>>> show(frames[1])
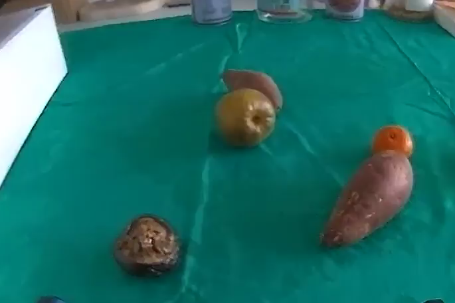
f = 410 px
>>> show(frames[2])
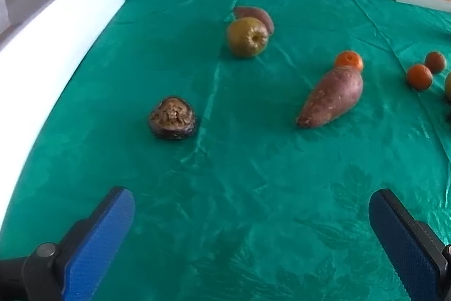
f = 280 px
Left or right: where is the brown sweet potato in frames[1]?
Right.
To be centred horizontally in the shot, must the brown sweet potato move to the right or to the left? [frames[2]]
Left.
